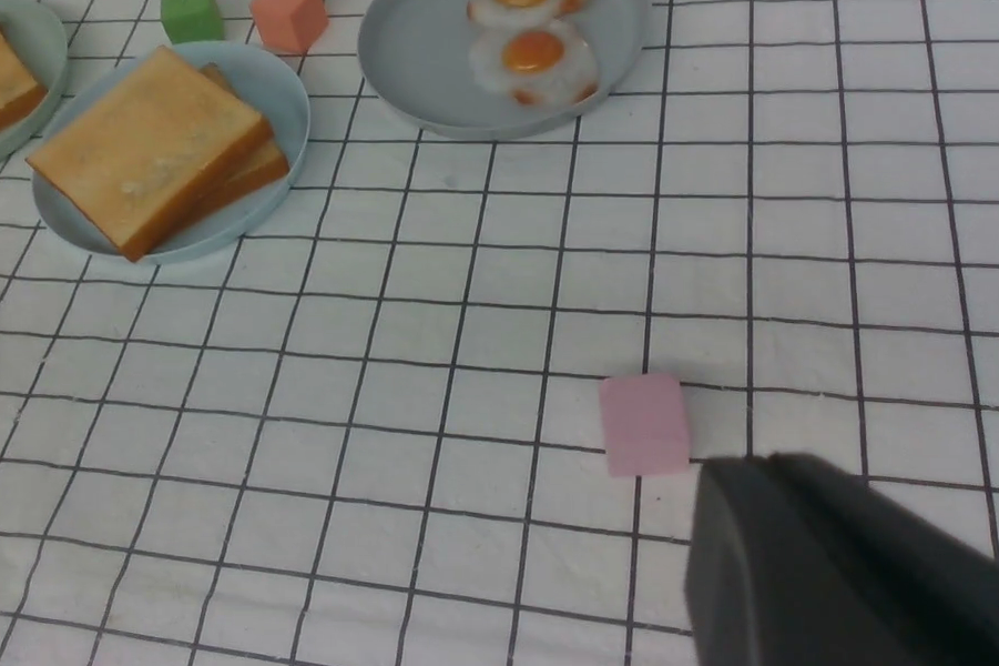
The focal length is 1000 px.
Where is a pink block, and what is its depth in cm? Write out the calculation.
Pixel: (642, 424)
Edge pixels: (641, 374), (651, 477)
Apparent span = sqrt((651 - 641)^2 + (477 - 374)^2) = 103 px
Actual span: about 4.7 cm
Distance = focal length * actual span / apparent span = 1000 * 4.7 / 103 = 45.6 cm
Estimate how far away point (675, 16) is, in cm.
64.1
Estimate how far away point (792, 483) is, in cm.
10.0
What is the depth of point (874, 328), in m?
0.483
